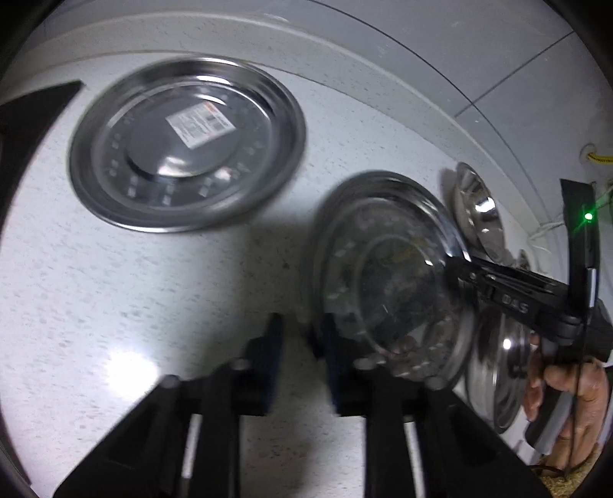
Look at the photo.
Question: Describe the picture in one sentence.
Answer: Shiny steel plates and bowls are on a speckled white counter by a tiled wall, with black gripper jaws in the foreground and a hand holding a black device at the right.

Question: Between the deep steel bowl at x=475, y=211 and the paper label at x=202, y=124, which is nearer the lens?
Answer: paper label

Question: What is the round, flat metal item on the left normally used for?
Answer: Serving or eating food

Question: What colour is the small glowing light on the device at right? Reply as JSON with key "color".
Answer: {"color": "green"}

